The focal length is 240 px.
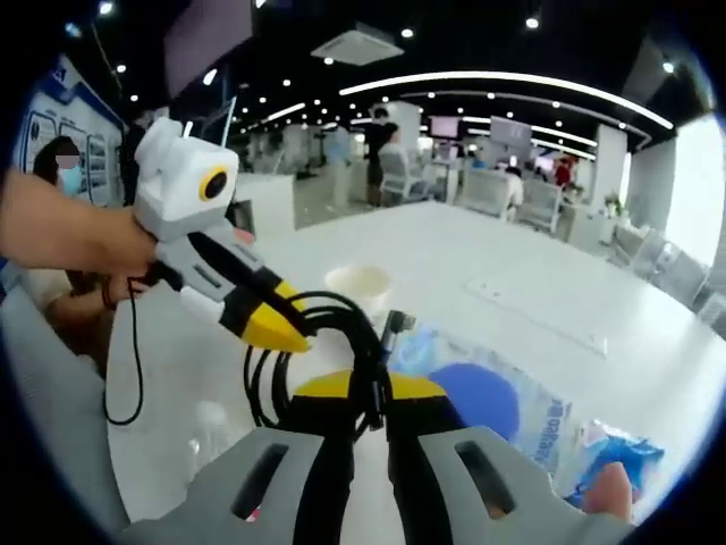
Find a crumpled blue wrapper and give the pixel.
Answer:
(618, 459)

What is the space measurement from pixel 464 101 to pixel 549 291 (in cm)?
539.4

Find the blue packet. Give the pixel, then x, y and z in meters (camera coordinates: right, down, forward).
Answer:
(499, 399), at (0.130, 0.129, 0.186)

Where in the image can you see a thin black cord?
(141, 363)

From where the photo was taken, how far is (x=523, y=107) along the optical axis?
340.2 cm

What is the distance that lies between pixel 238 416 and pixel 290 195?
1.994 m

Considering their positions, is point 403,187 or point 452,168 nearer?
point 403,187

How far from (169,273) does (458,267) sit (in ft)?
1.545

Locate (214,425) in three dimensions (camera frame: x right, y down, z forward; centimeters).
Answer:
(-14.6, 15.1, 15.9)

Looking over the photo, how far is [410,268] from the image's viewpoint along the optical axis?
1.504 feet

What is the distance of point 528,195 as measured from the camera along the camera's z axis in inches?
90.19

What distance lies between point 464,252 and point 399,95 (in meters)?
5.429

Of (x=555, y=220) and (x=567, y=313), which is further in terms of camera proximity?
(x=555, y=220)

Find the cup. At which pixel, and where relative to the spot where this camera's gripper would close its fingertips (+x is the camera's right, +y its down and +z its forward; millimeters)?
[357,284], offset (-23, -37, 147)

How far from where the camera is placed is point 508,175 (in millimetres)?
1955

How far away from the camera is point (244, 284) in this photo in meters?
0.174

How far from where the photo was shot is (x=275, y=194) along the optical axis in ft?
6.030

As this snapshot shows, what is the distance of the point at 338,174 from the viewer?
3740 mm

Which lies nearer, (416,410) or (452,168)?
(416,410)

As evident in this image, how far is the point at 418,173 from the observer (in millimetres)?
2738

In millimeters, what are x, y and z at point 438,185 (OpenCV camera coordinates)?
(1027, -1200, 3267)
